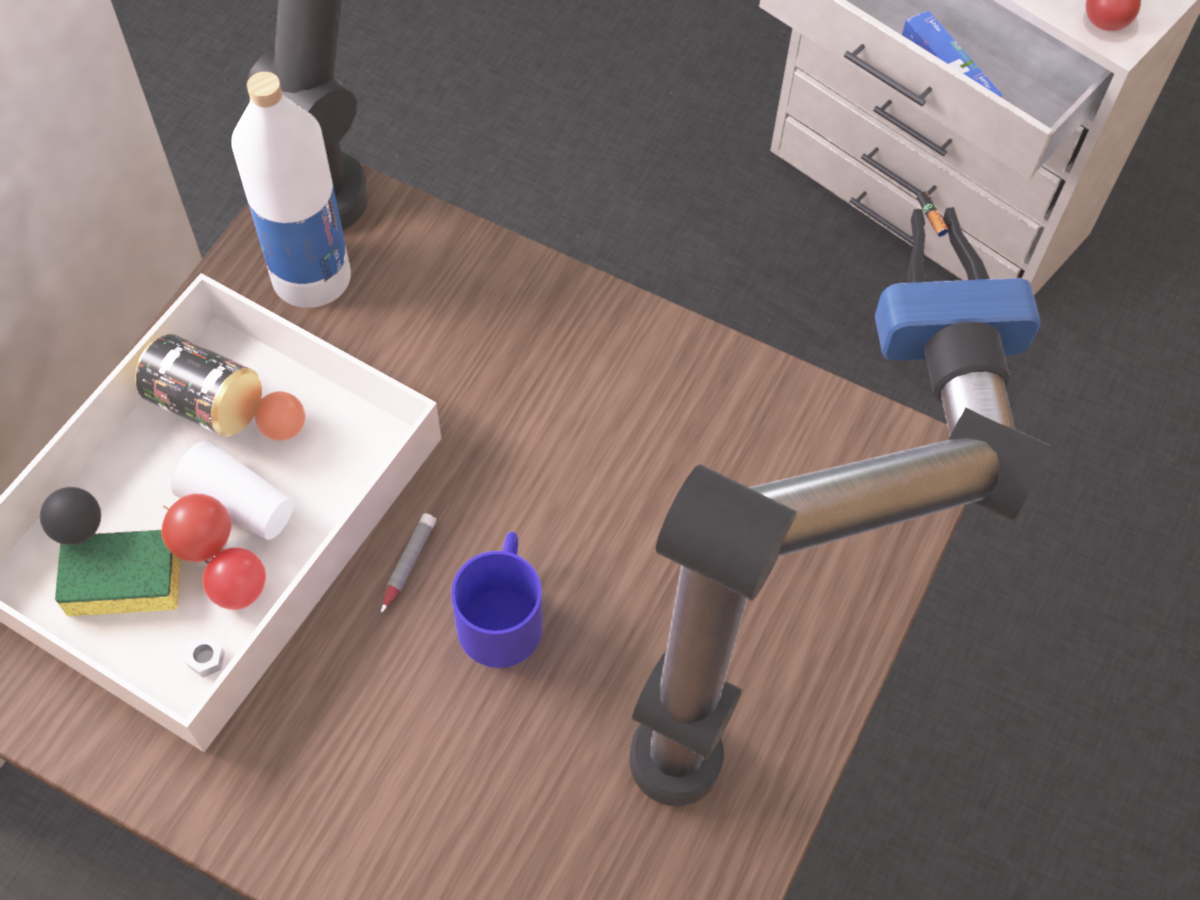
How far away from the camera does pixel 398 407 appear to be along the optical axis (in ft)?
5.26

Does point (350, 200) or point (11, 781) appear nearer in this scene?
point (350, 200)

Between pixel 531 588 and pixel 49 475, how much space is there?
502mm

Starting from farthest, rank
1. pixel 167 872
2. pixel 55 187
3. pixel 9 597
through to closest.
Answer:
pixel 167 872 > pixel 55 187 > pixel 9 597

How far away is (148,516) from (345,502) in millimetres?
200

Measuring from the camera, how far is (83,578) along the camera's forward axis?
4.890 feet

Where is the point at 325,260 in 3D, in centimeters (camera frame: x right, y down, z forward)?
(-29.3, -20.2, 163.7)

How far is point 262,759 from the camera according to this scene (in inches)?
57.18

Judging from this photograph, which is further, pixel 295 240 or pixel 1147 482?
pixel 1147 482

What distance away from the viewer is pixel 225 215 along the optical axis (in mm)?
2864

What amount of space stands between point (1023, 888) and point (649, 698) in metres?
1.25

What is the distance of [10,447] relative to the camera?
78.93 inches

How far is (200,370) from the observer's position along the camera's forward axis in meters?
1.53

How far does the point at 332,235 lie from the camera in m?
1.62

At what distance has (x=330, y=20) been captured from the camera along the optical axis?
1522mm

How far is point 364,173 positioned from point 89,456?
44.2cm

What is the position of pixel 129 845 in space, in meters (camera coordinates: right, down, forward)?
(-0.705, 0.593, 2.303)
